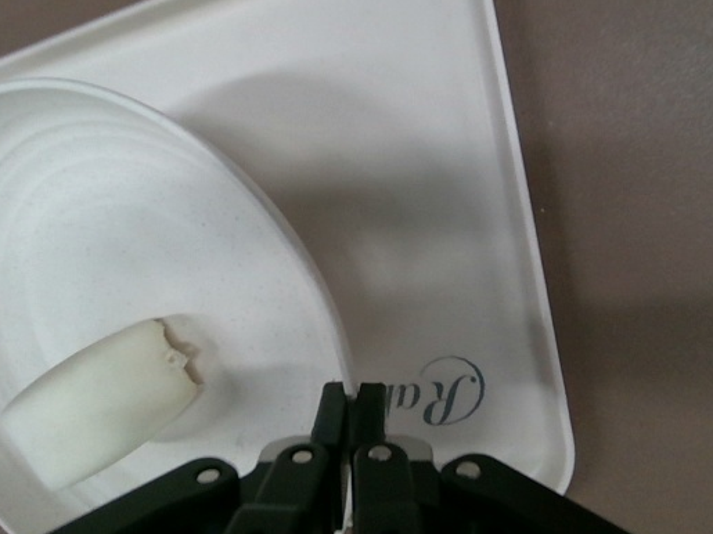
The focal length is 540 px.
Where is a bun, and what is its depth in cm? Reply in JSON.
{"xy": [103, 404], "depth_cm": 16.9}
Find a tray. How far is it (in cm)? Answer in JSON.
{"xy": [400, 93], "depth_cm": 19.3}
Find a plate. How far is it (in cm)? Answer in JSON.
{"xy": [82, 216], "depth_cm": 18.3}
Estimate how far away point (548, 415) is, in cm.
19.4
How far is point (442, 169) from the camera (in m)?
0.193
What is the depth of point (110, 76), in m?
0.233
